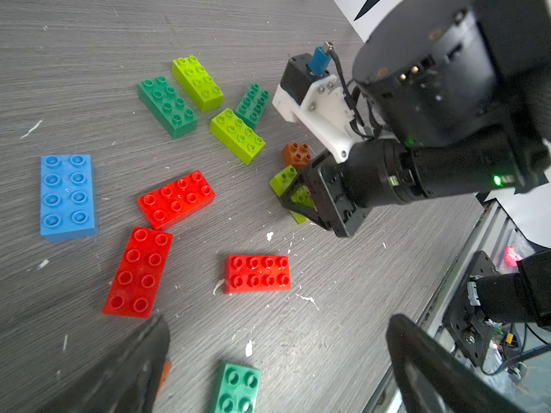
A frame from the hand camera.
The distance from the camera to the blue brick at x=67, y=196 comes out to 18 centimetres.
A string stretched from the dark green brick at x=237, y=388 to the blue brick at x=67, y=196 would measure 19 centimetres.
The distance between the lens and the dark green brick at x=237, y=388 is 18 centimetres.
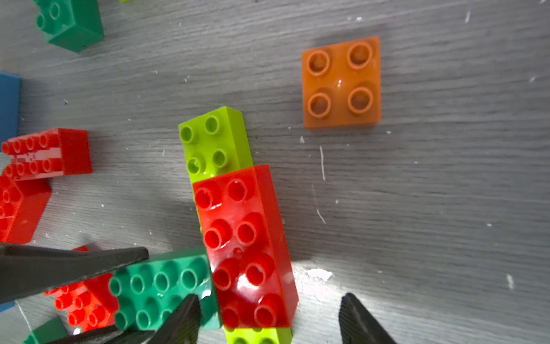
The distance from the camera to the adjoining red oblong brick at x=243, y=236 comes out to 10 centimetres.
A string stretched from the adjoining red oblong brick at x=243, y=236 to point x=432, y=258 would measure 9 centimetres.
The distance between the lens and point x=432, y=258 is 11 centimetres.
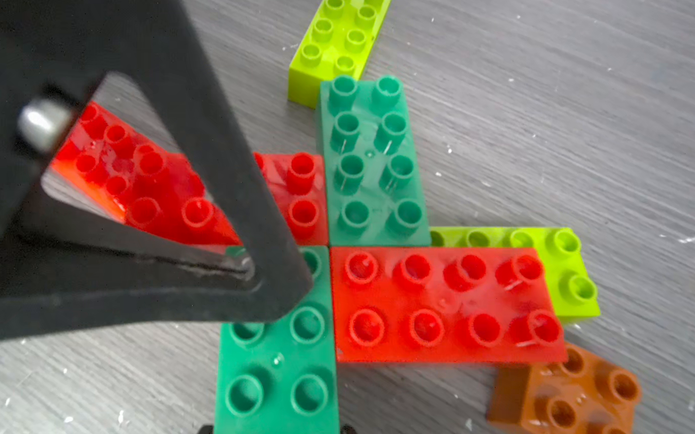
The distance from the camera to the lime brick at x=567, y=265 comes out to 14 centimetres.
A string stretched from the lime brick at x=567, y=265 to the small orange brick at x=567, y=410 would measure 5 centimetres.
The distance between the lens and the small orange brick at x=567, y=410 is 11 centimetres.
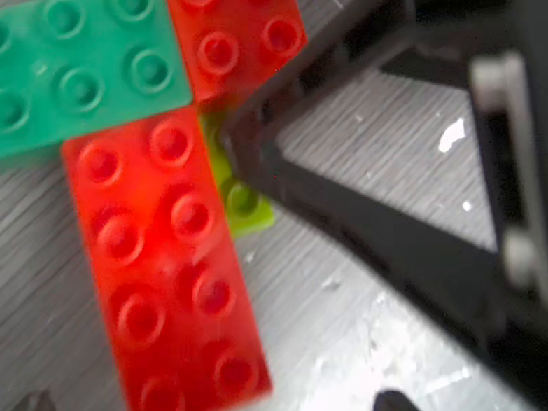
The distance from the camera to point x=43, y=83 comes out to 10 centimetres.
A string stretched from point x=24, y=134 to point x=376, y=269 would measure 8 centimetres.
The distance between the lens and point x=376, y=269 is 9 centimetres.
